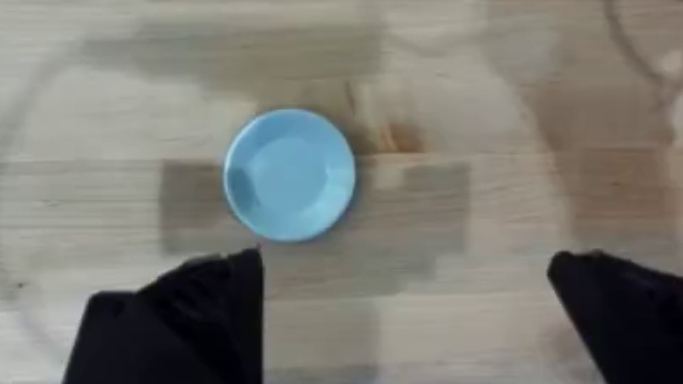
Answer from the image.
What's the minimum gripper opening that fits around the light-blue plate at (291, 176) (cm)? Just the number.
8.2

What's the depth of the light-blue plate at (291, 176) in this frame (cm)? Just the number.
38.7

